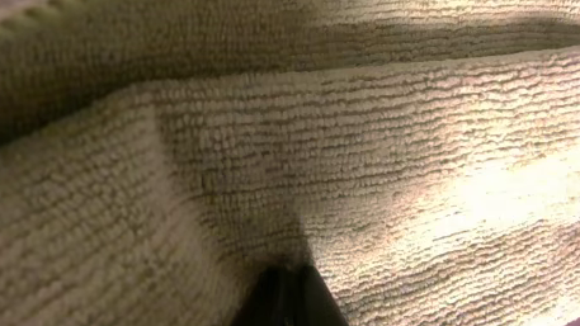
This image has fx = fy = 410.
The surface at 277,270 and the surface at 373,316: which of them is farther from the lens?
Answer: The surface at 373,316
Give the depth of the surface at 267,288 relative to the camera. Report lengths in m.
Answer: Roughly 0.081 meters
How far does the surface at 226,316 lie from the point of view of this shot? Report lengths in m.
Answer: Roughly 0.089 meters
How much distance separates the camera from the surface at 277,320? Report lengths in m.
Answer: Roughly 0.070 meters
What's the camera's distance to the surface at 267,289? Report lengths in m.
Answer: Roughly 0.080 meters
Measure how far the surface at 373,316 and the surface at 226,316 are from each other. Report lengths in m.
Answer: Roughly 0.043 meters
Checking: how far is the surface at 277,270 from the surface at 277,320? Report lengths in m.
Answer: Roughly 0.020 meters
